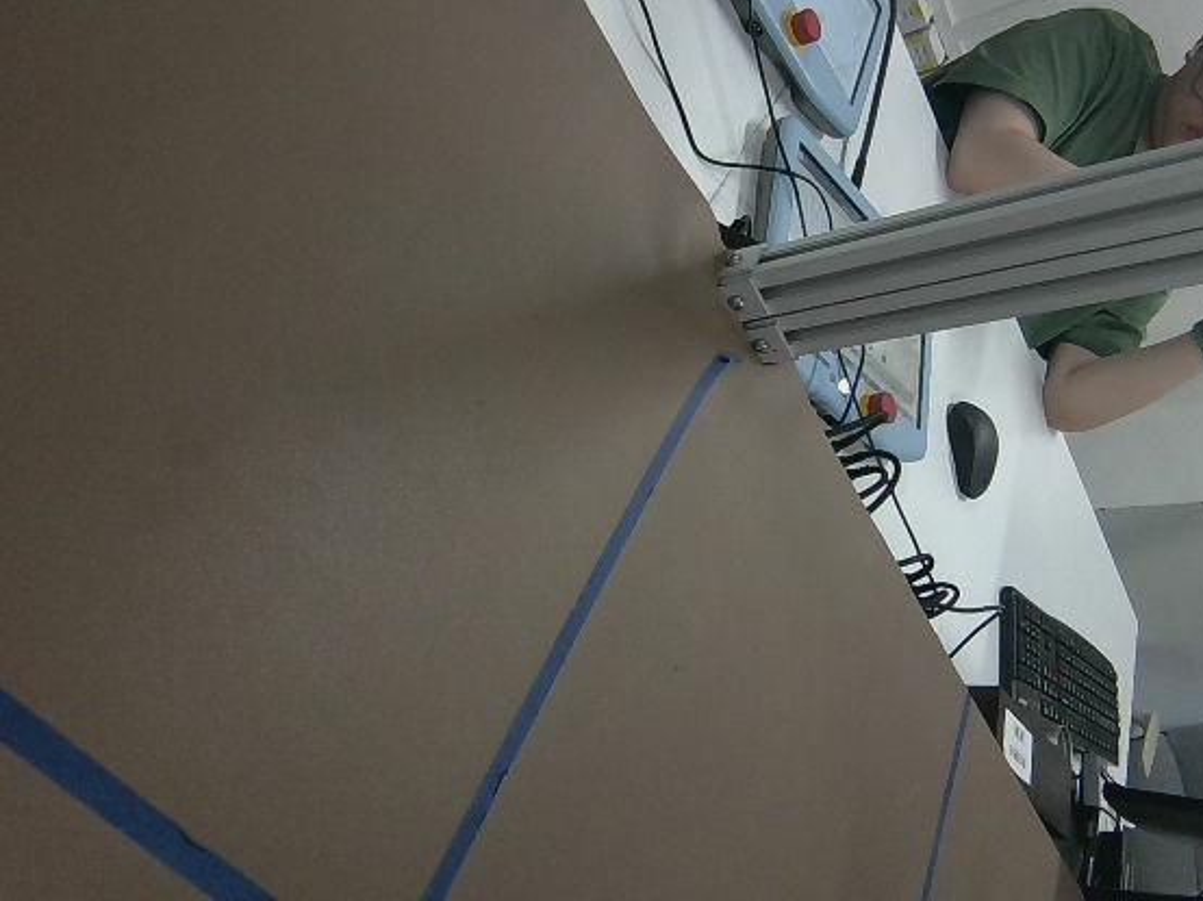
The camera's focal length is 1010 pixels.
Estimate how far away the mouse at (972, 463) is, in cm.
111.7
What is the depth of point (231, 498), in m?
0.328
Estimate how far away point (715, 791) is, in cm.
51.5
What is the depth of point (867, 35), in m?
1.013
